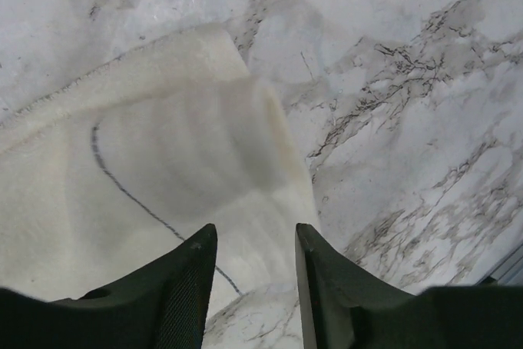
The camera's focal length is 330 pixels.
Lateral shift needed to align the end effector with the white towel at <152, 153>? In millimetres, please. left by 54 millimetres
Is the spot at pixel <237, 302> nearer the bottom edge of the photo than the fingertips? yes
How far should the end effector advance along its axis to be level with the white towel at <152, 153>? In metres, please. 0.042 metres
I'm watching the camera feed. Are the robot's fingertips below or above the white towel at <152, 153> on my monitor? below
